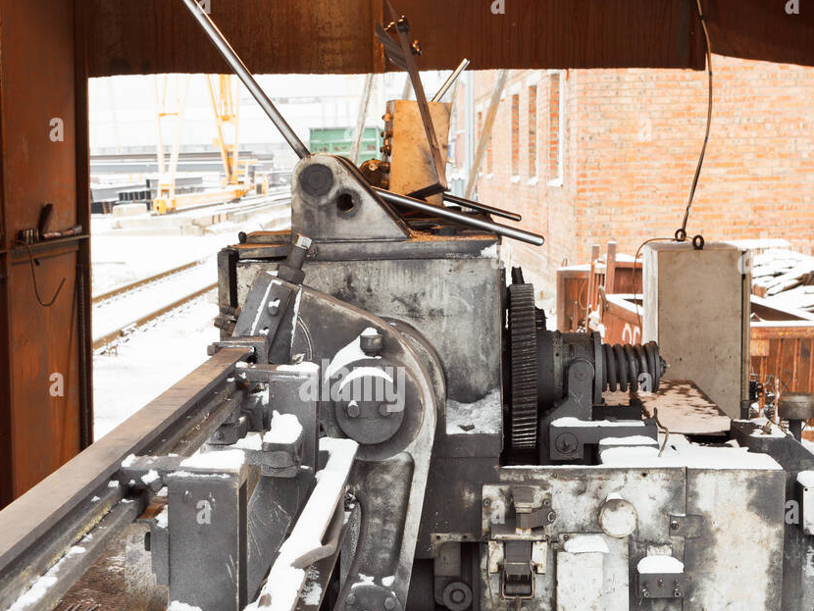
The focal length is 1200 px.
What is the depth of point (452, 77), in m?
5.781
